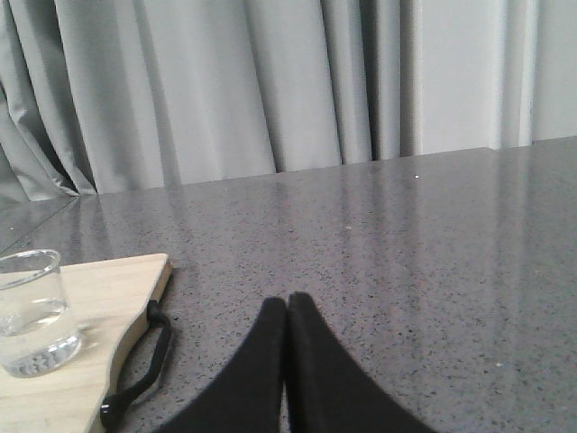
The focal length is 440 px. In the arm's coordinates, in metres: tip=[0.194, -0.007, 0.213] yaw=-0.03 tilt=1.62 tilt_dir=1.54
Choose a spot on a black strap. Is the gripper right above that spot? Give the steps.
Black strap: pixel (157, 365)
Going straight down, the gripper lands: below the picture
Error right in the picture: about -0.091 m
Error up in the picture: about 0.123 m
Picture right, in the arm's axes = (cos(yaw), sin(yaw)) = (cos(-0.03), sin(-0.03)) = (1.000, -0.030)
Picture up, in the arm's axes = (-sin(yaw), cos(yaw)) = (0.030, 1.000)
Move = error right * picture right + error up * picture up = -0.091 * (1.000, -0.030) + 0.123 * (0.030, 1.000) = (-0.087, 0.126) m
Goal = tip + move = (0.194, -0.007) + (-0.087, 0.126) = (0.107, 0.119) m
Distance to move = sqrt((-0.087)^2 + 0.126^2) = 0.153 m
Lined up (within 0.02 m)? 0.153 >= 0.02, so no
